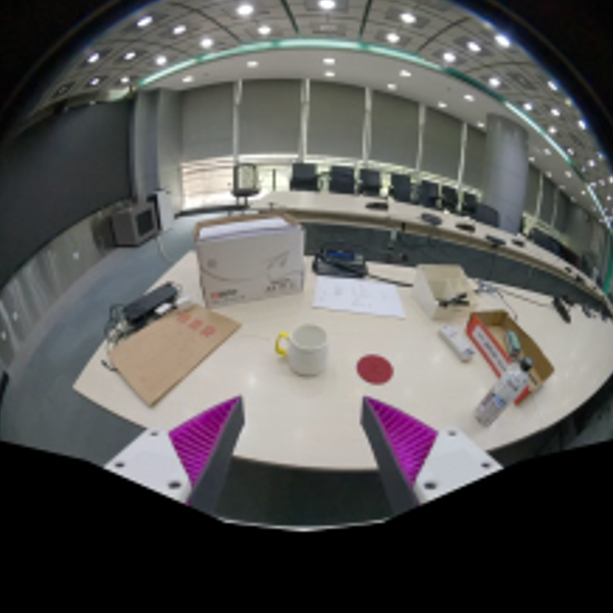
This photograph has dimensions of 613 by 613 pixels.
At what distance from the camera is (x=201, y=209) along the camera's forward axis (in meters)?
4.500

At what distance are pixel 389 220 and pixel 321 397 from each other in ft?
5.671

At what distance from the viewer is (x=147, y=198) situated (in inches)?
125.18

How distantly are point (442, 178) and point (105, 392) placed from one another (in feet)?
21.853

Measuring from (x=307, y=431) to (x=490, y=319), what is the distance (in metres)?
0.725

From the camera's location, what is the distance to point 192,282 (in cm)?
83.8

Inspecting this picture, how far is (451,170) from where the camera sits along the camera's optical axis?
456.0cm

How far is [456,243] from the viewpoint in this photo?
73.44 inches

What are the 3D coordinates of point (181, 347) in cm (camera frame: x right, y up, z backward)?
(-32.2, -10.4, -56.9)

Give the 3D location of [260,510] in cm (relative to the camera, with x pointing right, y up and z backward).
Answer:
(-20.6, -90.8, -78.7)

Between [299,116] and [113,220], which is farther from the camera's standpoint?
[299,116]

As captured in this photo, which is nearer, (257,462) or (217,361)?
(257,462)

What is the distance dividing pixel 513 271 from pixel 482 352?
7.686ft

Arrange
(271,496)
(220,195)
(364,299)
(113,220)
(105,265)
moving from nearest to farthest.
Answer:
(364,299), (271,496), (105,265), (113,220), (220,195)

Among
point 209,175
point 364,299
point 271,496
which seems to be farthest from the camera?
point 209,175

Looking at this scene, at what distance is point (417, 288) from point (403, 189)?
4.551 meters

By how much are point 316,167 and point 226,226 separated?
419.5cm

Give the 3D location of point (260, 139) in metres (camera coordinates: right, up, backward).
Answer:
(-0.919, 3.337, -3.997)

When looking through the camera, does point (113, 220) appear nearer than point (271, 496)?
No

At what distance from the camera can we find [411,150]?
14.195 ft

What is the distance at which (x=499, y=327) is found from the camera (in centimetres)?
70.5

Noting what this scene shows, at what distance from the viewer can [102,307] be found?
6.076 ft

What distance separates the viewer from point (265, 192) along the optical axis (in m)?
4.674
